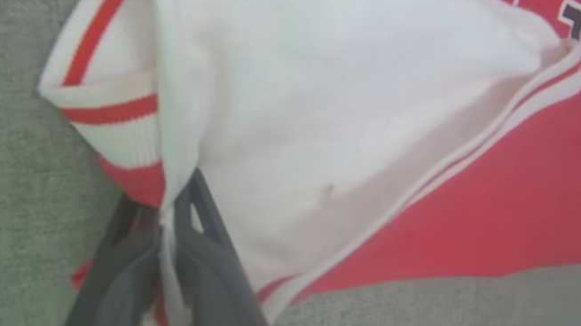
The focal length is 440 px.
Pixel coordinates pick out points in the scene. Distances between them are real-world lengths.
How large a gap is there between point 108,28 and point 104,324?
0.203ft

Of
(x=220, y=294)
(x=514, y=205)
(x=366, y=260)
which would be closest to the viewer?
(x=220, y=294)

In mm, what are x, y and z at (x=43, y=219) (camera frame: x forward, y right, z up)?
(90, -55, -13)

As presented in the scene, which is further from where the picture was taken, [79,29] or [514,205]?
[514,205]

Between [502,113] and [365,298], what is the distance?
0.073 metres

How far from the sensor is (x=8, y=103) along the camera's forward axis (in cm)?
8.4

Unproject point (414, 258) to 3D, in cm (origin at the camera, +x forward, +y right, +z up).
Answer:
(16.3, 4.1, -3.2)

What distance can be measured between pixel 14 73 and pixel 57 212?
3.3cm

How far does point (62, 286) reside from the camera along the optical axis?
93mm

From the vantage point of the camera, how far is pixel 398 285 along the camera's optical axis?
0.161 metres

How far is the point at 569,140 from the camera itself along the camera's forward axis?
20.3 centimetres

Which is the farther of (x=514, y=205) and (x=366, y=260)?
(x=514, y=205)

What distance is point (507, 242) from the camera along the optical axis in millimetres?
190

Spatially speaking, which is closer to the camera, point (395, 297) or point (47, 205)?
point (47, 205)

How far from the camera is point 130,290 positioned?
68 mm

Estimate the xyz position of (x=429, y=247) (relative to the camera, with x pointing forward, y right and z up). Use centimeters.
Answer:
(16.7, 4.7, -2.9)

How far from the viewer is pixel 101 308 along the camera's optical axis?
6.3cm

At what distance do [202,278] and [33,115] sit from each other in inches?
2.10

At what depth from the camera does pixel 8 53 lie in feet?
0.273

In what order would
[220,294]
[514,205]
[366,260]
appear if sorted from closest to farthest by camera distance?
[220,294]
[366,260]
[514,205]

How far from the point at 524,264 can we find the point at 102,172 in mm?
174

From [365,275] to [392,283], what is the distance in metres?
0.015

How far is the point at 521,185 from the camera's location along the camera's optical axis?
18.9 centimetres
